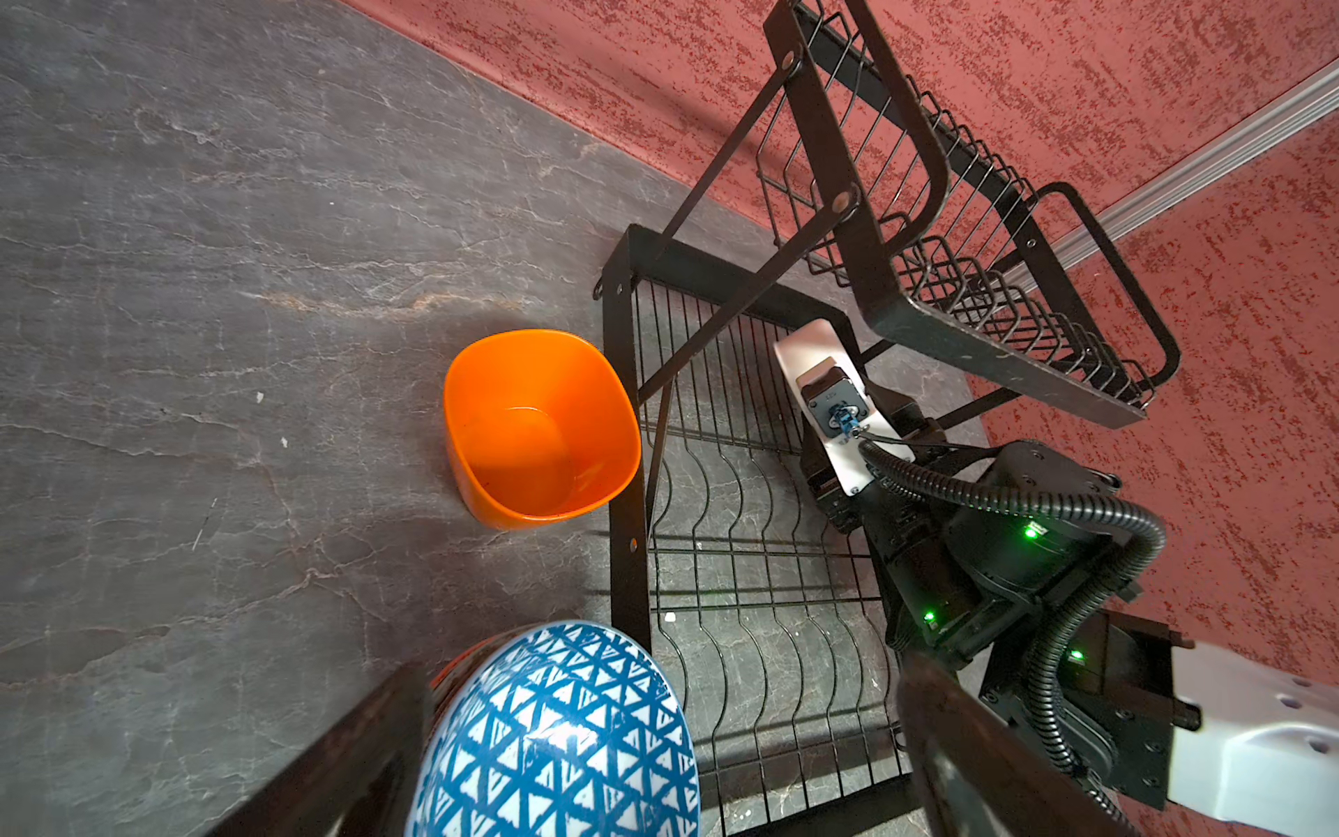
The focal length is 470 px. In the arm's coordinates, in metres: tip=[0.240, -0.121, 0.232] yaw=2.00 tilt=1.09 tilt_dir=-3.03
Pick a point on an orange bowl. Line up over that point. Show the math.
Orange bowl: at (541, 420)
Going straight down, the gripper lands at: (498, 697)
Offset right in the image ≈ 0.022 m
Offset up in the image ≈ 0.171 m
Image right, in the arm's axes = (cos(yaw), sin(yaw)) = (cos(2.00), sin(2.00)) = (-0.416, 0.909)
Image up, in the arm's axes = (-sin(yaw), cos(yaw)) = (-0.909, -0.416)
Move = offset right · image right + offset up · image up = 0.022 · (-0.416, 0.909) + 0.171 · (-0.909, -0.416) = (-0.165, -0.051) m
New position = tip + move = (0.240, -0.121) + (-0.165, -0.051) = (0.075, -0.172) m
Distance to move = √((-0.165)² + (-0.051)²) = 0.173 m
Lined up before the move (within 0.02 m)? 0.173 ≥ 0.02, so no
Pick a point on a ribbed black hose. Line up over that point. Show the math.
Ribbed black hose: at (1104, 510)
Going straight down, the gripper lands at: (498, 697)
Offset right in the image ≈ 0.223 m
Offset up in the image ≈ 0.069 m
Image right, in the arm's axes = (cos(yaw), sin(yaw)) = (cos(2.00), sin(2.00)) = (-0.416, 0.909)
Image up, in the arm's axes = (-sin(yaw), cos(yaw)) = (-0.909, -0.416)
Move = offset right · image right + offset up · image up = 0.223 · (-0.416, 0.909) + 0.069 · (-0.909, -0.416) = (-0.155, 0.174) m
New position = tip + move = (0.240, -0.121) + (-0.155, 0.174) = (0.085, 0.053) m
Distance to move = √((-0.155)² + 0.174²) = 0.233 m
Lined up before the move (within 0.02 m)? 0.233 ≥ 0.02, so no
